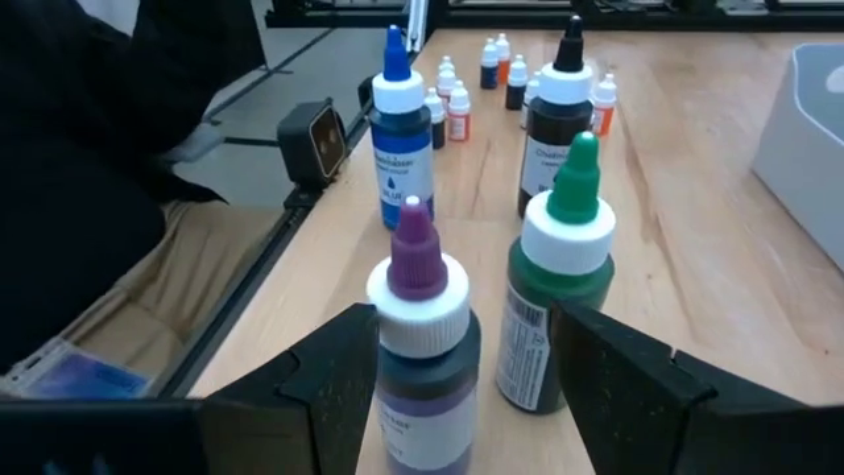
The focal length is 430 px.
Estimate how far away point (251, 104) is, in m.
2.528
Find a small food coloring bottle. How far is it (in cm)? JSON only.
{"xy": [561, 265], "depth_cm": 12.9}
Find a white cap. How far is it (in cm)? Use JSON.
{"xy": [517, 79], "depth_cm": 39.4}
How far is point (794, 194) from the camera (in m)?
0.271
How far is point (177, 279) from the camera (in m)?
0.577
